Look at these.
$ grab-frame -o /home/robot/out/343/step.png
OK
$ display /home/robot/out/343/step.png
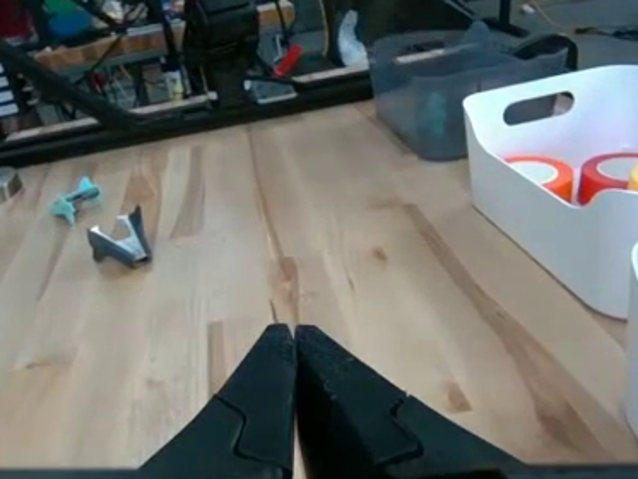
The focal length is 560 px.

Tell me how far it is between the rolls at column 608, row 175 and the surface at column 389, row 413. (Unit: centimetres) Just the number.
39.5
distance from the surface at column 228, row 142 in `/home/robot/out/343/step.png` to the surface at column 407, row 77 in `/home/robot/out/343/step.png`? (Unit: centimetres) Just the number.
23.2
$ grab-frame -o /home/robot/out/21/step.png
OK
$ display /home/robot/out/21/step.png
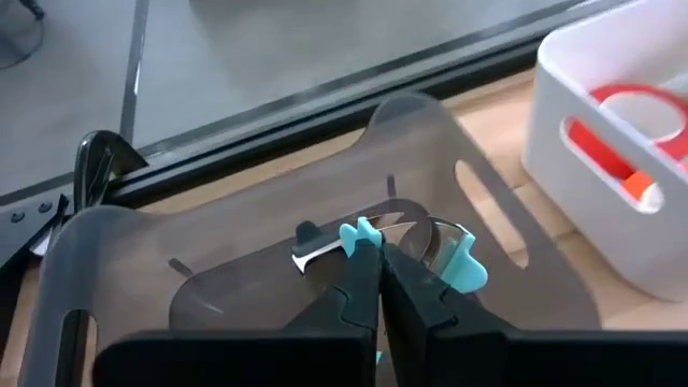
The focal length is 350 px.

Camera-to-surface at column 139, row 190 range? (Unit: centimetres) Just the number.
24.8
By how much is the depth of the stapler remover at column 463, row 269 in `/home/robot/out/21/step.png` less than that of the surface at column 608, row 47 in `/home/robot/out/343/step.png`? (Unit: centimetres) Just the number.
323.2
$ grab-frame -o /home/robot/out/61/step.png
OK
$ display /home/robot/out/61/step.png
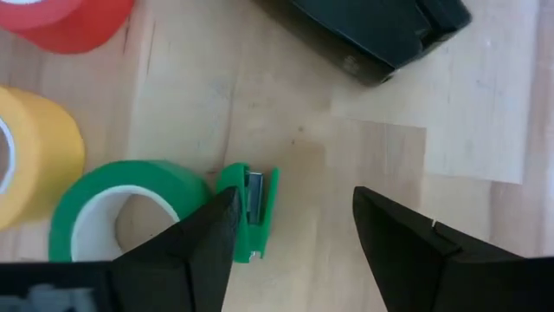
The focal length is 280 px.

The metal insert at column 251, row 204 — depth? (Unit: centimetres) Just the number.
11.4
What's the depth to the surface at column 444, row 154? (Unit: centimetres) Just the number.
12.0
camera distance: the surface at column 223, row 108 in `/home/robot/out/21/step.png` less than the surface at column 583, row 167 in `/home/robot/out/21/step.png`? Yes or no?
no
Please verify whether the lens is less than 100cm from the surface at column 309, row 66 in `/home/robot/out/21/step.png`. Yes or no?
no
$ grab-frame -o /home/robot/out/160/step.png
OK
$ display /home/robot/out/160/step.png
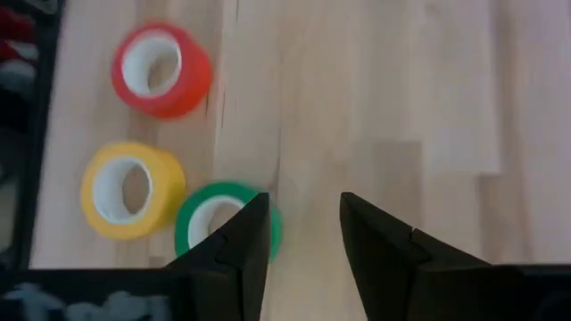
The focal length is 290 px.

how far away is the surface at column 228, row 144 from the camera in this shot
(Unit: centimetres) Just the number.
19.3
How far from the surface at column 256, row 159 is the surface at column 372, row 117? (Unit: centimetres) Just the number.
7.8
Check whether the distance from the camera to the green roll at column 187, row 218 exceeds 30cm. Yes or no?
no
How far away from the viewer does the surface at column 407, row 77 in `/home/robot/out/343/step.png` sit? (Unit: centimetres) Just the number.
52.6
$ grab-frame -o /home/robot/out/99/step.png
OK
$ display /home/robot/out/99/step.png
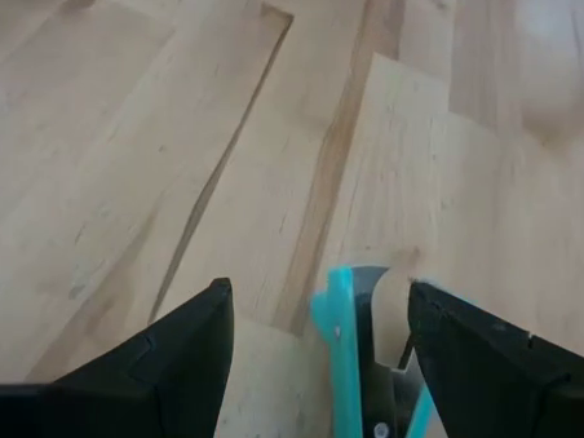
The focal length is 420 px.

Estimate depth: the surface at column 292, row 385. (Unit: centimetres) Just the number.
14.1
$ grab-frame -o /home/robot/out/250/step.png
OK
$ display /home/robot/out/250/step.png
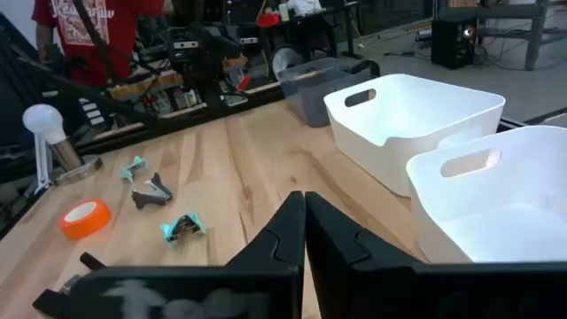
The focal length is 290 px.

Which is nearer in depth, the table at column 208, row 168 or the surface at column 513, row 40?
table at column 208, row 168
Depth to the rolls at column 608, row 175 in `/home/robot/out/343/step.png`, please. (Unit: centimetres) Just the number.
41.1
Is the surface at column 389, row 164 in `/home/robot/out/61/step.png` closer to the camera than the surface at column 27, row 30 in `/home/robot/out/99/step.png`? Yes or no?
yes
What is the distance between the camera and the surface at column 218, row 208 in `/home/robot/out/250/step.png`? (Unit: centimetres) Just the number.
38.3
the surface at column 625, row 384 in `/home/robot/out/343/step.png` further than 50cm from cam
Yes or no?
no
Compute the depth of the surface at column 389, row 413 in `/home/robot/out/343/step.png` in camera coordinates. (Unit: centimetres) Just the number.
7.0
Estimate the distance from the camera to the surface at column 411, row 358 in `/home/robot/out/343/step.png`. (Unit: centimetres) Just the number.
31.2
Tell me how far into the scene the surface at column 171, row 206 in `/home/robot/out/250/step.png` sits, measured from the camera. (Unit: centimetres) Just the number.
41.4
